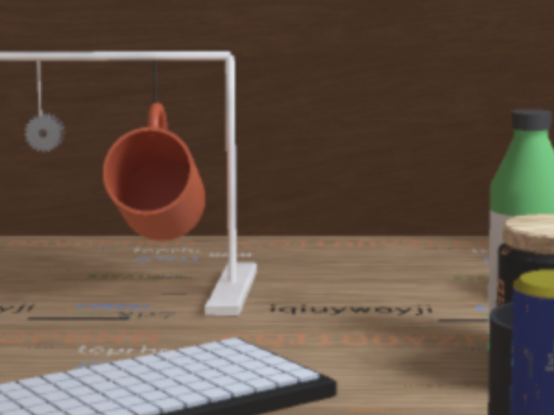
Depth reading at the spot at (x=427, y=340), in metres? 1.136 metres
farther from camera: the spot at (x=503, y=355) or the mug near (x=154, y=181)? The mug near (x=154, y=181)
Which one is closer to the lens, the spot at (x=211, y=272) or the spot at (x=322, y=382), in this image? The spot at (x=322, y=382)
So how far away from us is the spot at (x=283, y=408) in this picture, in metres? 0.971 metres
Please report the distance between the lens and the spot at (x=56, y=380). Measure in metres. 0.980 metres
Tell me the distance from the viewpoint to the spot at (x=159, y=401). Measure in metres. 0.937 metres
How far is it from the spot at (x=56, y=380) over to the mug near (x=154, y=181), in metres? 0.361 metres
